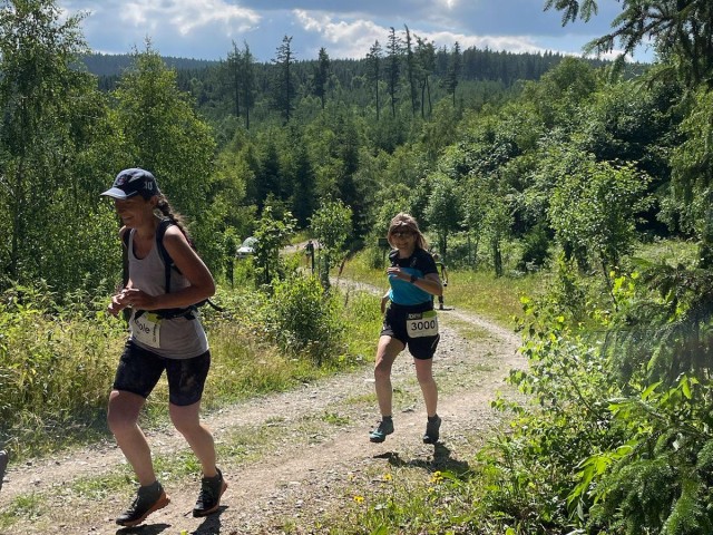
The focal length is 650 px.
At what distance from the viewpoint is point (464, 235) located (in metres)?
35.7

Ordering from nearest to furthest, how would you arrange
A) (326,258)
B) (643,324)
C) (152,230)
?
(643,324), (152,230), (326,258)

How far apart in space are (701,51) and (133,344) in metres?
4.82

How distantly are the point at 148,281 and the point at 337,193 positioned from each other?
58.2 meters

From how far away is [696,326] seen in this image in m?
2.65

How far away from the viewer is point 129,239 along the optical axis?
371cm

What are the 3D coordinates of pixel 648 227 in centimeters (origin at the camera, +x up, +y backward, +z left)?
(163, -2666, -1205)

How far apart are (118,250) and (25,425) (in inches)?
622

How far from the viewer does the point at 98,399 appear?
6109 millimetres

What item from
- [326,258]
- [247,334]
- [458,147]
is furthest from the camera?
[458,147]

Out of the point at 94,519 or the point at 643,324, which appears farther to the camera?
the point at 94,519

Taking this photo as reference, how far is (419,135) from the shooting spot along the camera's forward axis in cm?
7269

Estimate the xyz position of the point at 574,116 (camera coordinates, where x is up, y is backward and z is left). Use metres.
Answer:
(8.45, -36.22, -12.20)

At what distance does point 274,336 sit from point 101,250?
11598mm

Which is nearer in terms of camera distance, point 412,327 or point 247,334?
point 412,327

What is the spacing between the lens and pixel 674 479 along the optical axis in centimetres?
220

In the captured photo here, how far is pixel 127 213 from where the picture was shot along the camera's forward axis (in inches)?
138

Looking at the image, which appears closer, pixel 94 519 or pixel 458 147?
pixel 94 519

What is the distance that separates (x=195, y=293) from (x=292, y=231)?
919cm

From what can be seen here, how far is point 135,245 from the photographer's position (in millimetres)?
3662

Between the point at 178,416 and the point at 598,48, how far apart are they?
202 inches

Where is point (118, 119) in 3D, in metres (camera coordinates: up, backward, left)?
(5.56, -24.38, 8.96)

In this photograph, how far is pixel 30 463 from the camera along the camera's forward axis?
5.05 metres
